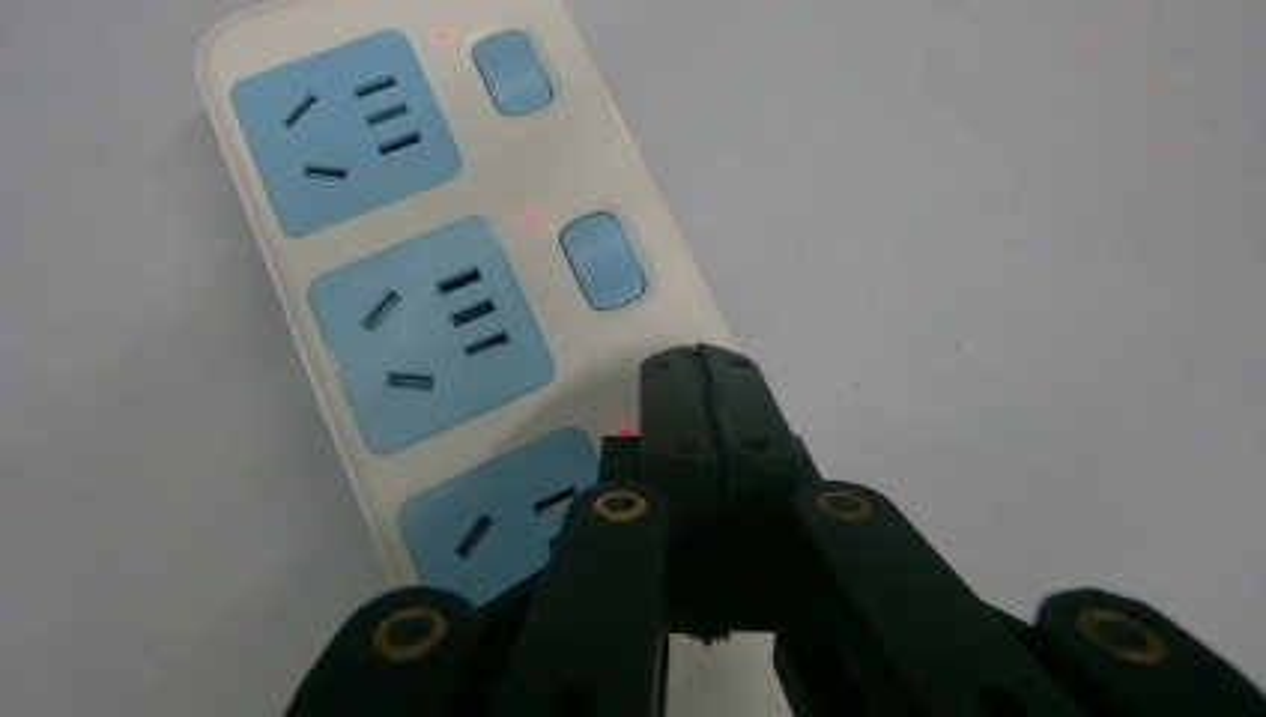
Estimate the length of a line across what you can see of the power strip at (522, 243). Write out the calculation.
Actual size ≈ 6.9 cm
Edge pixels: (296, 334), (654, 191)
Size in the image = √((654 − 296)² + (334 − 191)²) = 386 px
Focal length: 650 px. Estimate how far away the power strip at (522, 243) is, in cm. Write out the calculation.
Distance = focal length × actual size ÷ size in the image = 650 × 6.9 ÷ 386 = 11.6 cm
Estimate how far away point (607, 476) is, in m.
0.08
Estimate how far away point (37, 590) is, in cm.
12.6
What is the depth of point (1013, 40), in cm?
16.9
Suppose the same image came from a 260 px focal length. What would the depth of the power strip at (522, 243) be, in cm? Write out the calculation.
Distance = focal length × actual size ÷ size in the image = 260 × 6.9 ÷ 386 = 4.6 cm
